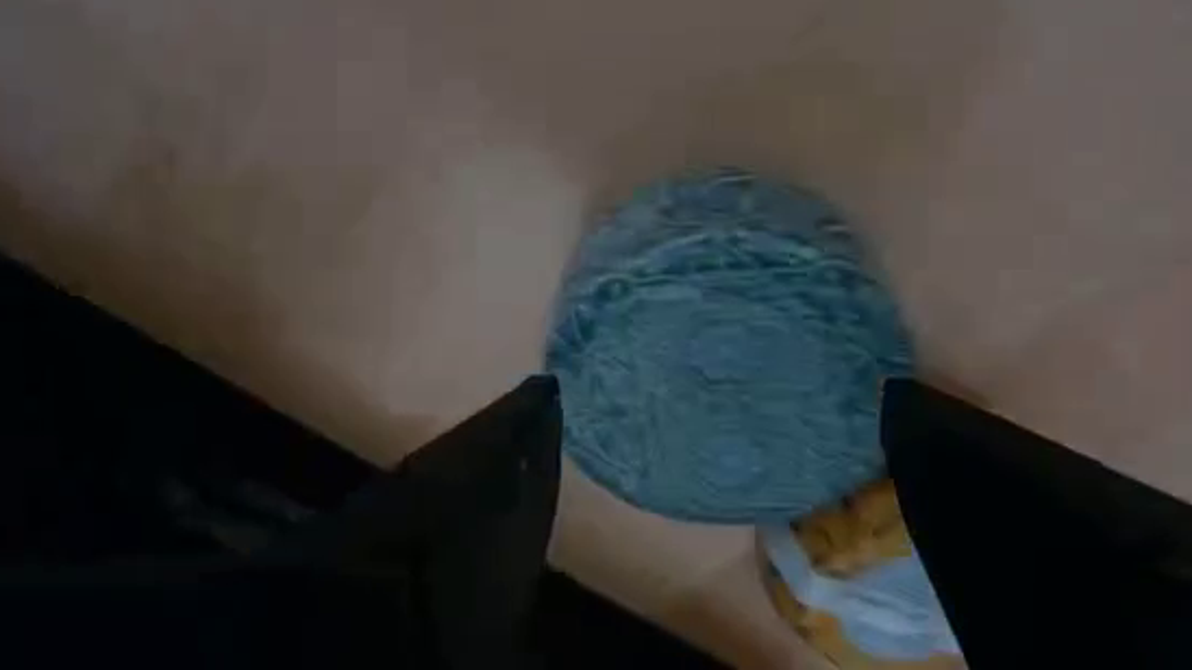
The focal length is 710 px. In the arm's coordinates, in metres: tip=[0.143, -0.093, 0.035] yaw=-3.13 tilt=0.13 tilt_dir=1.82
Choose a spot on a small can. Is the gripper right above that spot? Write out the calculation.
Small can: pixel (729, 342)
Going straight down, the gripper lands at: (716, 387)
Gap right in the image ≈ 0.002 m
Gap up in the image ≈ 0.008 m
Image right, in the arm's axes = (cos(yaw), sin(yaw)) = (cos(-3.13), sin(-3.13)) = (-1.000, -0.012)
Image up, in the arm's axes = (-sin(yaw), cos(yaw)) = (0.012, -1.000)
Move = gap right * image right + gap up * image up = 0.002 * (-1.000, -0.012) + 0.008 * (0.012, -1.000) = (-0.002, -0.008) m
Target = tip + move = (0.143, -0.093) + (-0.002, -0.008) = (0.141, -0.101) m
Distance to move = sqrt((-0.002)^2 + (-0.008)^2) = 0.008 m
Lined up (within 0.02 m)? 0.008 < 0.02, so yes
